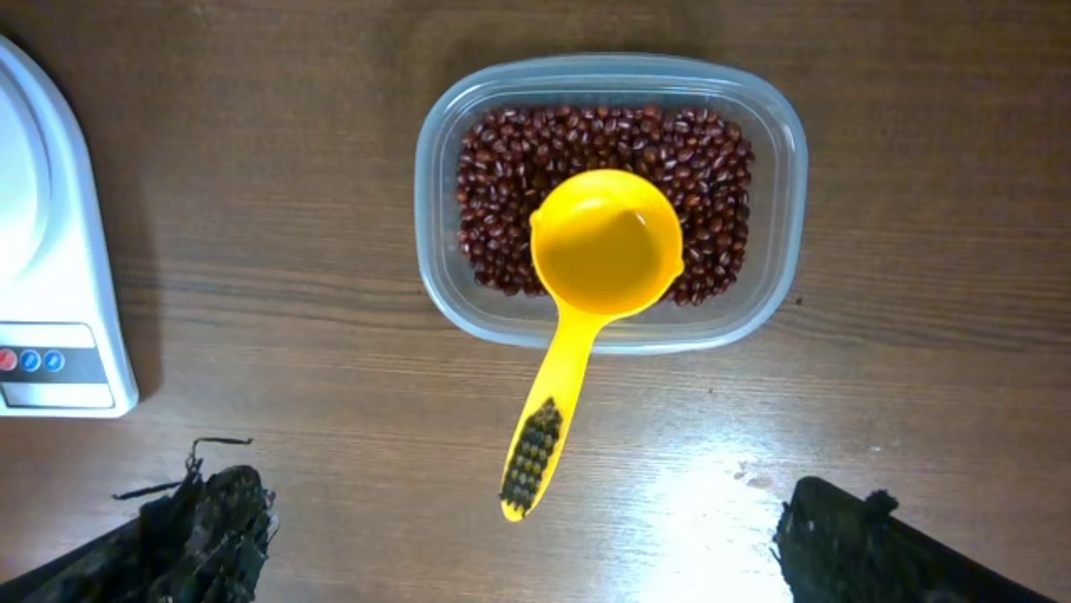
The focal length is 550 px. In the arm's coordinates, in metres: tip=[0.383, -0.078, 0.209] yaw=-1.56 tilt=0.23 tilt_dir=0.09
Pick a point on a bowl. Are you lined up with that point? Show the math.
Bowl: pixel (620, 81)
Going straight down, the gripper lands at: (540, 298)
Gap right in the image ≈ 0.032 m
Gap up in the image ≈ 0.097 m
Image right, in the arm's axes = (cos(yaw), sin(yaw)) = (cos(-1.56), sin(-1.56)) = (0.011, -1.000)
Image up, in the arm's axes = (-sin(yaw), cos(yaw)) = (1.000, 0.011)
Move = gap right × image right + gap up × image up = 0.032 × (0.011, -1.000) + 0.097 × (1.000, 0.011) = (0.097, -0.031) m
New position = tip + move = (0.383, -0.078) + (0.097, -0.031) = (0.480, -0.109) m
Distance to move = √(0.097² + (-0.031)²) = 0.102 m
Lined up (within 0.02 m)? 0.102 ≥ 0.02, so no
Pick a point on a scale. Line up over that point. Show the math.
Scale: pixel (64, 362)
Going straight down, the gripper lands at: (540, 298)
Gap right in the image ≈ -0.274 m
Gap up in the image ≈ -0.043 m
Image right, in the arm's axes = (cos(yaw), sin(yaw)) = (cos(-1.56), sin(-1.56)) = (0.011, -1.000)
Image up, in the arm's axes = (-sin(yaw), cos(yaw)) = (1.000, 0.011)
Move = gap right × image right + gap up × image up = -0.274 × (0.011, -1.000) + (-0.043) × (1.000, 0.011) = (-0.046, 0.274) m
New position = tip + move = (0.383, -0.078) + (-0.046, 0.274) = (0.337, 0.196) m
Distance to move = √((-0.046)² + 0.274²) = 0.278 m
Lined up to begin with (within 0.02 m)? 0.278 ≥ 0.02, so no
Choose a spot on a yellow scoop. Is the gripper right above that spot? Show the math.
Yellow scoop: pixel (608, 243)
Going straight down, the gripper lands at: (540, 298)
Gap right in the image ≈ 0.030 m
Gap up in the image ≈ 0.031 m
Image right, in the arm's axes = (cos(yaw), sin(yaw)) = (cos(-1.56), sin(-1.56)) = (0.011, -1.000)
Image up, in the arm's axes = (-sin(yaw), cos(yaw)) = (1.000, 0.011)
Move = gap right × image right + gap up × image up = 0.030 × (0.011, -1.000) + 0.031 × (1.000, 0.011) = (0.031, -0.030) m
New position = tip + move = (0.383, -0.078) + (0.031, -0.030) = (0.414, -0.108) m
Distance to move = √(0.031² + (-0.030)²) = 0.043 m
Lined up (within 0.02 m)? 0.043 ≥ 0.02, so no
